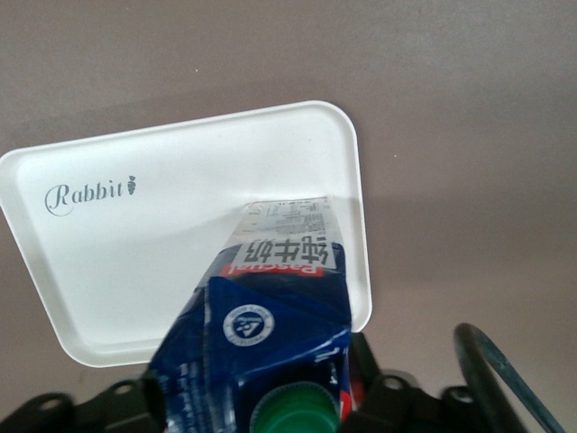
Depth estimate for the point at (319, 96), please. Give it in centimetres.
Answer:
About 27.7 cm from the camera.
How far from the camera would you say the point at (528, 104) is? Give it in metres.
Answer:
The camera is 0.276 m from the point at (528, 104).
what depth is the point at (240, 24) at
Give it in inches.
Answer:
The camera is 10.3 in from the point at (240, 24).
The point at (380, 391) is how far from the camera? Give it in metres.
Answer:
Estimated at 0.107 m.
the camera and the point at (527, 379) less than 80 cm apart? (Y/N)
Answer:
Y.
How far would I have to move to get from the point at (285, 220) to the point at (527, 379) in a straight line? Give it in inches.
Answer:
Somewhere around 12.8 in.
